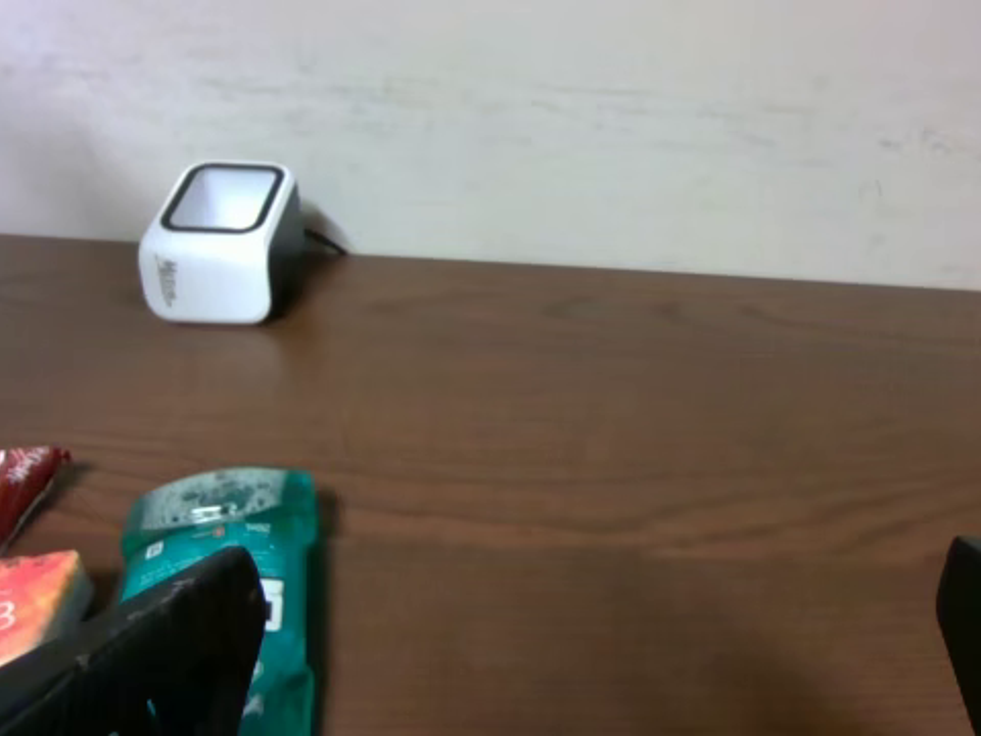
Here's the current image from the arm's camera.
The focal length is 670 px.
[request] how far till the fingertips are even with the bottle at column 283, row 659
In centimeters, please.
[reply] 10 centimeters ahead.
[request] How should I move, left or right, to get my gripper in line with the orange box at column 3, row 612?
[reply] Left, as far as I can tell.
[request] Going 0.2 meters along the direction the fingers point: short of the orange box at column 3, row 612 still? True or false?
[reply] false
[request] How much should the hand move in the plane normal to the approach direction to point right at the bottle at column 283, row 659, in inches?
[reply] To center the bottle at column 283, row 659 on the tool axis, the gripper moves 4 inches to the left and 5 inches down.
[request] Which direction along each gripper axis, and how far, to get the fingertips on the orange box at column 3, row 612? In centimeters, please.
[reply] The fingertips will meet the orange box at column 3, row 612 after a gripper-frame move of 21 centimeters to the left, 11 centimeters down and 10 centimeters forward.
